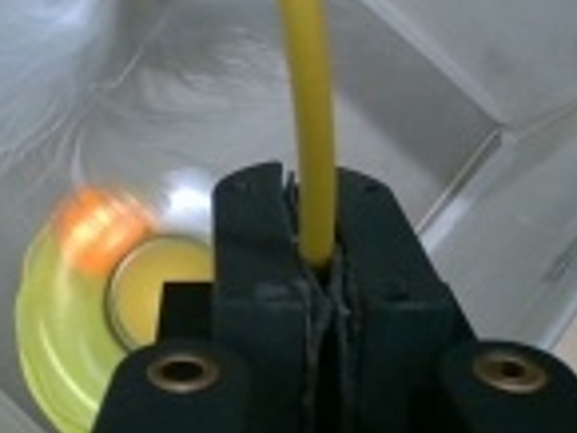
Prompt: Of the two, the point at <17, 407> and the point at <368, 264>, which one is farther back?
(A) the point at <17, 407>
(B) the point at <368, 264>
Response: A

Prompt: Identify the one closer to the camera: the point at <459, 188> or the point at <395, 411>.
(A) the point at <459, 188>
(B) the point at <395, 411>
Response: B

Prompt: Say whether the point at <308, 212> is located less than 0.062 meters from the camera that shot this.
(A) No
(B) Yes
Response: A

